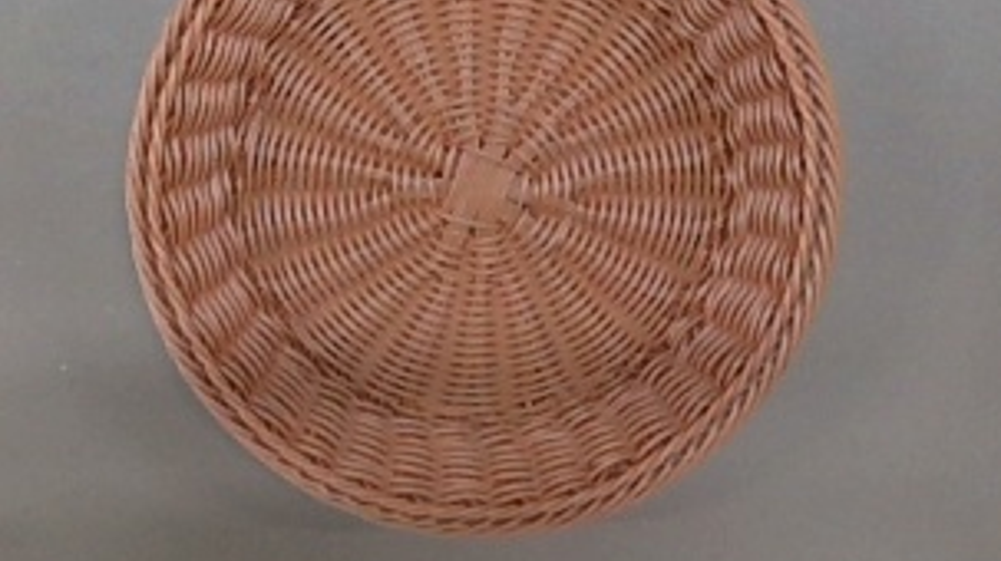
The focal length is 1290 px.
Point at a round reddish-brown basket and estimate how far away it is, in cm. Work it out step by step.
Location: (487, 143)
Opposite edges: (130, 176), (837, 176)
Span in the image = 837 - 130 = 707 px
Physical span: about 28.9 cm
Distance from the camera = focal length * physical span / span in the image = 1290 * 28.9 / 707 = 52.7 cm
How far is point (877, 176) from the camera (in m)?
0.581
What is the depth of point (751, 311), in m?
0.552
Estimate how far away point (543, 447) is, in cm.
58.0
